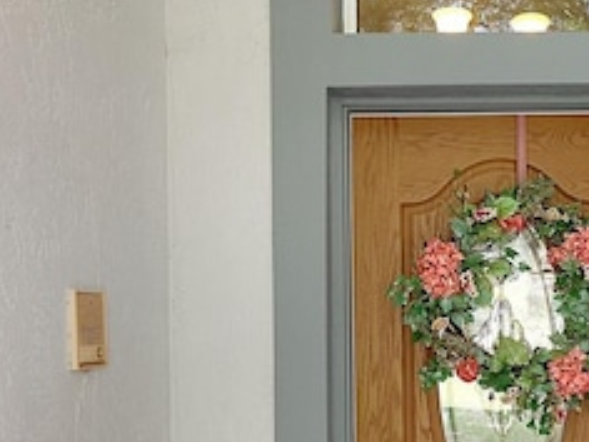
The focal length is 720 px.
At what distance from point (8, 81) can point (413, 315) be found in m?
1.04

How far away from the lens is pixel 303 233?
6.21ft

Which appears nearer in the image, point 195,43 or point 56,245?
point 56,245

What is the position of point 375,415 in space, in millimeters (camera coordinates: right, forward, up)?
(229, 1977, -547)

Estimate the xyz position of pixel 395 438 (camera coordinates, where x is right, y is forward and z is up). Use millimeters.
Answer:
(284, 1962, -611)

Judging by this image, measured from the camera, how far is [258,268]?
193cm

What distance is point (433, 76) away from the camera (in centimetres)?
186

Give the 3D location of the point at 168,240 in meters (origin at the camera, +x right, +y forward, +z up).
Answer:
(-0.30, 2.00, -0.06)

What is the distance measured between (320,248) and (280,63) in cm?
48

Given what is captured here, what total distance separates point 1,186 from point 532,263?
1256 mm

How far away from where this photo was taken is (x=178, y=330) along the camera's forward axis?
1.96m

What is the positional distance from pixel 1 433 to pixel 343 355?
0.88 metres

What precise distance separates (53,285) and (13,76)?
1.23 feet

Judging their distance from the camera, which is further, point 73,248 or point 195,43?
point 195,43

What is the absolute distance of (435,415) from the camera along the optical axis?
1949 mm

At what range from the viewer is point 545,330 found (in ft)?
6.13

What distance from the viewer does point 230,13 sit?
80.2 inches

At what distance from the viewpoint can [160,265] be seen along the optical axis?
1953 millimetres

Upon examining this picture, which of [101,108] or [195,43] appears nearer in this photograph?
[101,108]

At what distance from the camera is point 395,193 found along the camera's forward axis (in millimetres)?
2038

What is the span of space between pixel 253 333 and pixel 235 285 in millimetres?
130
